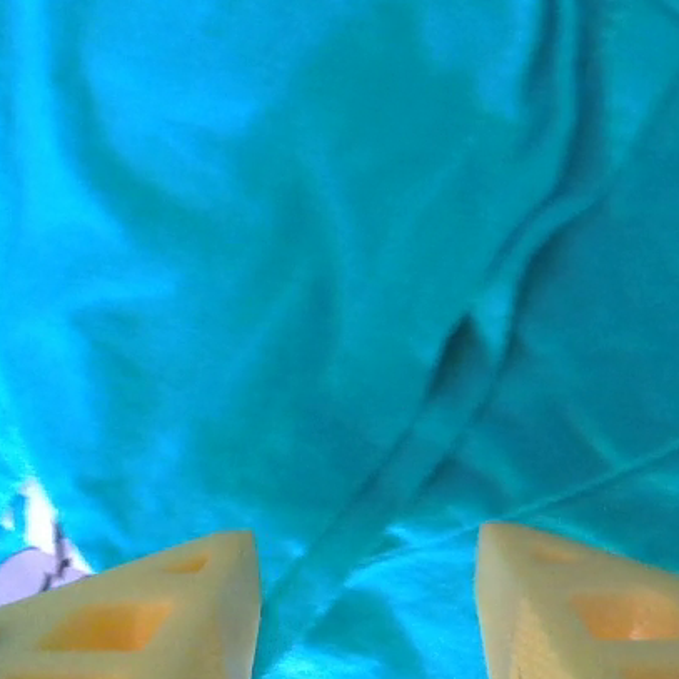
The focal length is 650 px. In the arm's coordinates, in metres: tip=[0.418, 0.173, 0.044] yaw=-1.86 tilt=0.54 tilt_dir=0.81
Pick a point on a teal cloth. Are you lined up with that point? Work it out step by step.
Teal cloth: pixel (352, 236)
Going straight down, the gripper lands at: (431, 487)
Gap right in the picture ≈ -0.013 m
Gap up in the picture ≈ 0.044 m
Picture right, in the arm's axes = (cos(yaw), sin(yaw)) = (cos(-1.86), sin(-1.86)) = (-0.285, -0.958)
Picture up, in the arm's axes = (-sin(yaw), cos(yaw)) = (0.958, -0.285)
Move = gap right * picture right + gap up * picture up = -0.013 * (-0.285, -0.958) + 0.044 * (0.958, -0.285) = (0.046, 0.000) m
New position = tip + move = (0.418, 0.173) + (0.046, 0.000) = (0.464, 0.173) m
Distance to move = sqrt(0.046^2 + 0.000^2) = 0.046 m
Lined up (within 0.02 m)? 0.046 >= 0.02, so no
